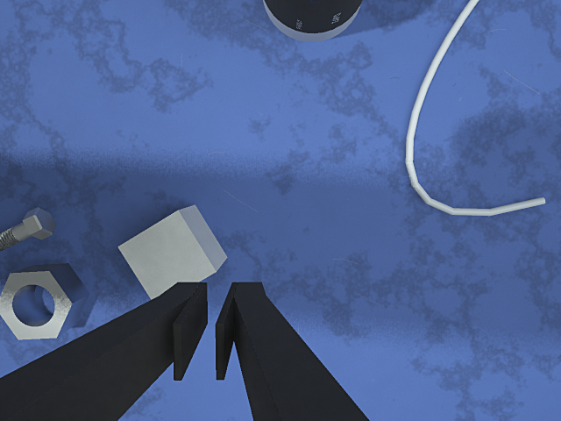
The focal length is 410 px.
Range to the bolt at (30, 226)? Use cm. About 23 centimeters.
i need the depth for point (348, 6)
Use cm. About 20 centimeters from the camera.
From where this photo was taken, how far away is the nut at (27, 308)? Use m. Approximately 0.24 meters.
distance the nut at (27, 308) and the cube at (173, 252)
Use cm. Approximately 11 centimeters.
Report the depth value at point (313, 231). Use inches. Looks like 10 inches.
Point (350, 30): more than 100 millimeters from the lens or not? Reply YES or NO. YES
